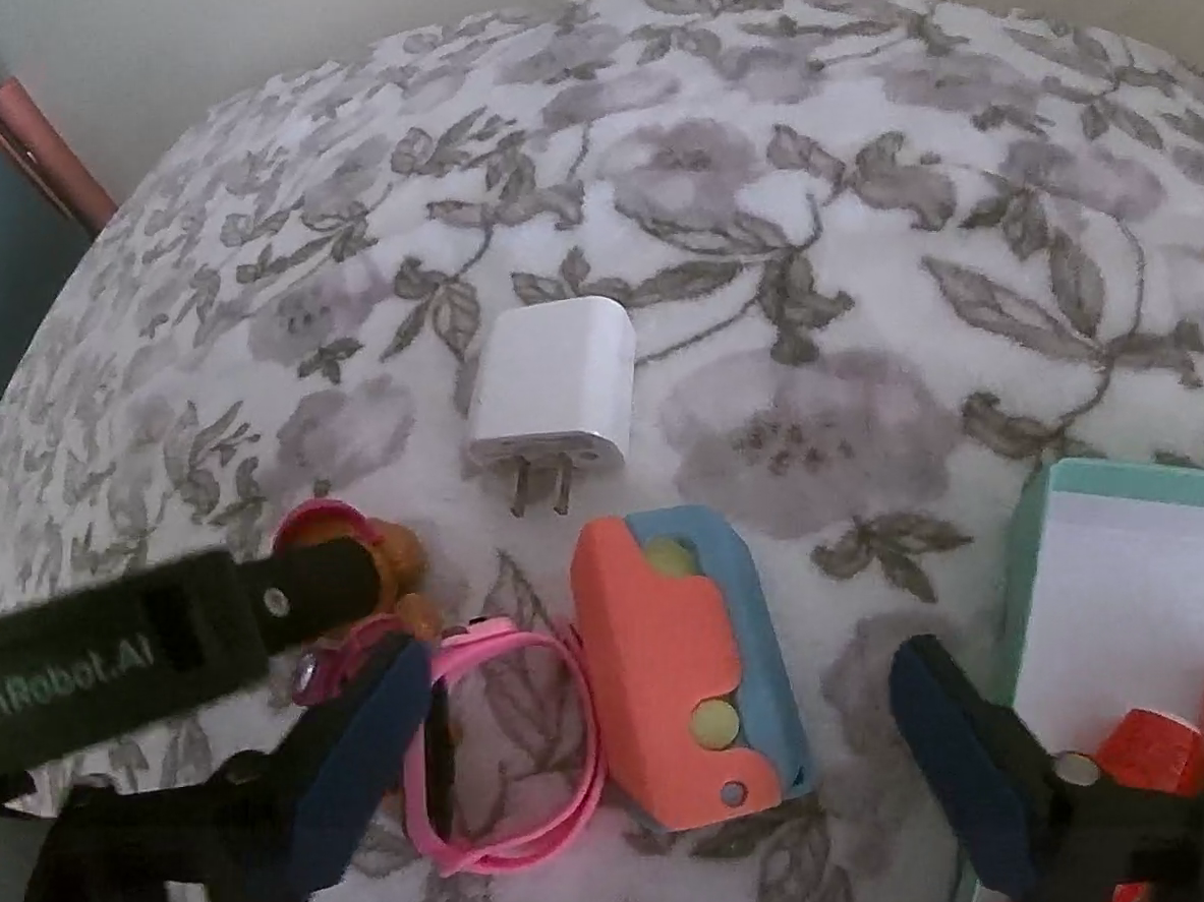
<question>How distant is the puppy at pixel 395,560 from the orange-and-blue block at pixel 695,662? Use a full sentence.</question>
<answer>From the orange-and-blue block at pixel 695,662 to the puppy at pixel 395,560 it is 8.8 centimetres.</answer>
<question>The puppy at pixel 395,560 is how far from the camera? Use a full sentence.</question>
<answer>In camera coordinates, the puppy at pixel 395,560 has a depth of 15.9 centimetres.</answer>
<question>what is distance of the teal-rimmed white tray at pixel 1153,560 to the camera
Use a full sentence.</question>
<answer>From where the picture was taken, the teal-rimmed white tray at pixel 1153,560 is about 11.7 centimetres away.</answer>
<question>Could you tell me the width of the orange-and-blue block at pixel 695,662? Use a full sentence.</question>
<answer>In reality, the orange-and-blue block at pixel 695,662 is 4.1 centimetres wide.</answer>
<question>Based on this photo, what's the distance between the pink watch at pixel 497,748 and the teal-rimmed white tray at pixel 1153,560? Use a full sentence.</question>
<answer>The distance of the pink watch at pixel 497,748 from the teal-rimmed white tray at pixel 1153,560 is about 17.2 centimetres.</answer>
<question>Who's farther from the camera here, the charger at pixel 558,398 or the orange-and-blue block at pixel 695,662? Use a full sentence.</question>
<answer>In this photo, of the charger at pixel 558,398 and the orange-and-blue block at pixel 695,662, the more distant one is the charger.</answer>
